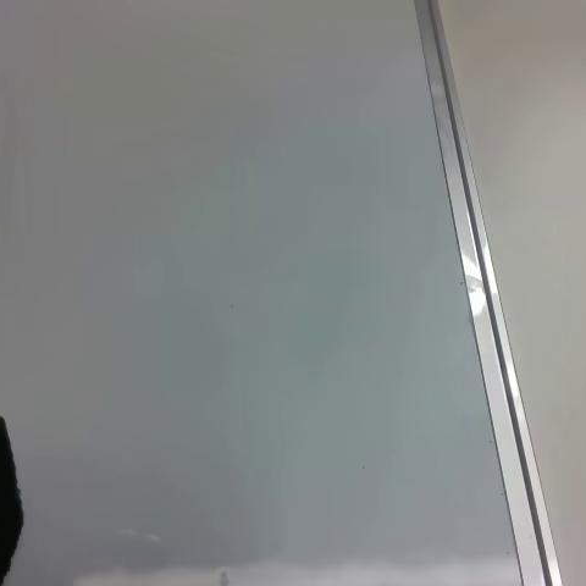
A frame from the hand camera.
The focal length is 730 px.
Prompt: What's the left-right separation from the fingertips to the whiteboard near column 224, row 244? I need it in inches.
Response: 2.0 inches left

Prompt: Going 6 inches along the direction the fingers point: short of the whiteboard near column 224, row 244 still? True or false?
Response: true

